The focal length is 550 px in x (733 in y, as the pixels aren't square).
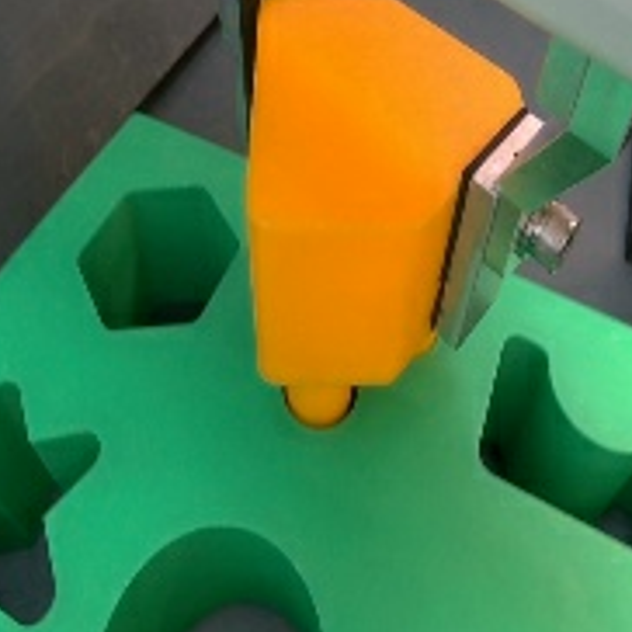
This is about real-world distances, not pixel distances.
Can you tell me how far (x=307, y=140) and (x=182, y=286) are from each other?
129 mm

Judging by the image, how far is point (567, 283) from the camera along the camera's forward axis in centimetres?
24.0

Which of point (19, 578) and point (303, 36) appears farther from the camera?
point (19, 578)

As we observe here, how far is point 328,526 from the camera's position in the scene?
13.6 centimetres

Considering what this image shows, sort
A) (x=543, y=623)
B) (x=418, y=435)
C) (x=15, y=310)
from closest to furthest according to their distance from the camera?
(x=543, y=623) → (x=418, y=435) → (x=15, y=310)

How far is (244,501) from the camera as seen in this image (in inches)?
5.56

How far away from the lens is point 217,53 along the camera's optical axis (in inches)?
12.72

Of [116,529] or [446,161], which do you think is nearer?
[446,161]

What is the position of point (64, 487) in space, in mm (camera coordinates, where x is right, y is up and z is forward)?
(-79, -40, 170)

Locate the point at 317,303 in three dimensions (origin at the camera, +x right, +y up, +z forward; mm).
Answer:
(0, 2, 110)

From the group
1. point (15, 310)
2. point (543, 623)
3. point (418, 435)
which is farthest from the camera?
point (15, 310)

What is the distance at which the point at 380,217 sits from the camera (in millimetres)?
101

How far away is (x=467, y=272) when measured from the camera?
0.371ft

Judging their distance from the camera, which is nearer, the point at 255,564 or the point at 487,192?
the point at 487,192

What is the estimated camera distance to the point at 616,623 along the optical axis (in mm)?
125

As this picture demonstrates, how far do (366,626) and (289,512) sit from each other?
28 mm

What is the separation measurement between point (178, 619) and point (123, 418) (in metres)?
0.048

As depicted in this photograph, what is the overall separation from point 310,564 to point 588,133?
9.3 cm

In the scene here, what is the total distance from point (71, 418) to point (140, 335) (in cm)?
2.6

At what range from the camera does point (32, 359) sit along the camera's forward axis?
0.534 ft

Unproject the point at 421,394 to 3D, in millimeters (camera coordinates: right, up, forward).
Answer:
(30, -17, 155)

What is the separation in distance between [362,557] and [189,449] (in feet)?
0.169

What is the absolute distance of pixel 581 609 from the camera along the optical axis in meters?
0.126
